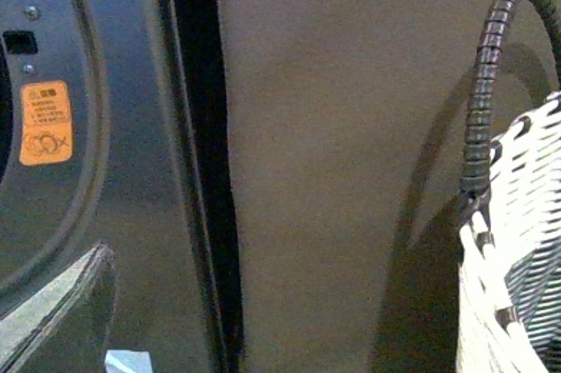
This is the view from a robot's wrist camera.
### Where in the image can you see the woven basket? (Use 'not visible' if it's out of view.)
(550, 189)

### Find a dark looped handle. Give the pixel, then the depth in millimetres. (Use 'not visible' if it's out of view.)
(490, 59), 248 mm

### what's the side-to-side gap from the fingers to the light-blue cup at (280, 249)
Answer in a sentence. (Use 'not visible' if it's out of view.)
not visible

